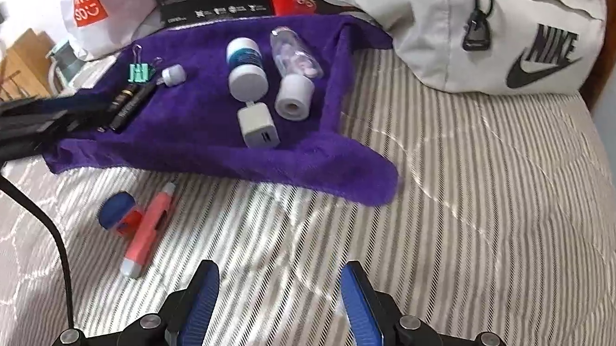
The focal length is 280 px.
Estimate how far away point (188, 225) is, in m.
0.220
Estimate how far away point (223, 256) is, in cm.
20.1
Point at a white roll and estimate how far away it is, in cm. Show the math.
Position in the image: (296, 89)
Edges: (277, 94), (310, 100)
Span in pixels = √((310 − 277)² + (100 − 94)²) = 34 px
Actual span ≈ 2.8 cm
Distance from the camera = focal length × actual span ÷ span in pixels = 280 × 2.8 ÷ 34 = 23.1 cm
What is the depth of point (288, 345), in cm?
16.1
